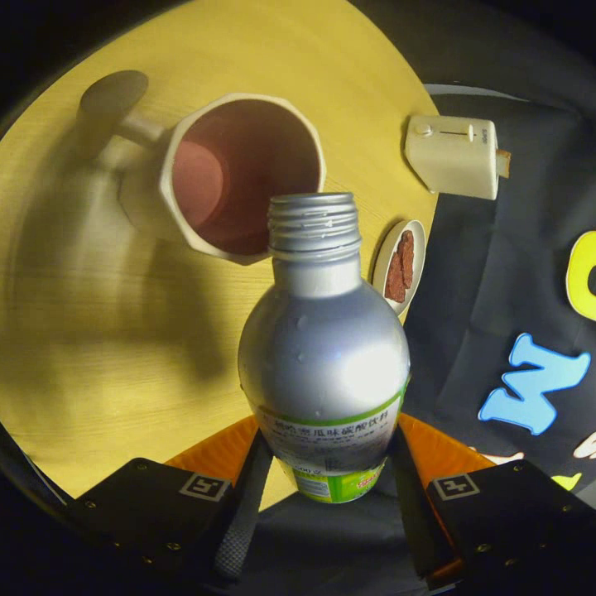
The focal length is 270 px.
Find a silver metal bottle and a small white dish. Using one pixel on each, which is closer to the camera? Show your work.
Silver metal bottle: pixel (322, 340), depth ≈ 7.7 cm
Small white dish: pixel (414, 226), depth ≈ 48.4 cm
Compare the depths: 7.7 < 48.4
Closer: silver metal bottle
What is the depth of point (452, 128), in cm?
32.3
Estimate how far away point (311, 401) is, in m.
0.08
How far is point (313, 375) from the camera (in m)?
0.08
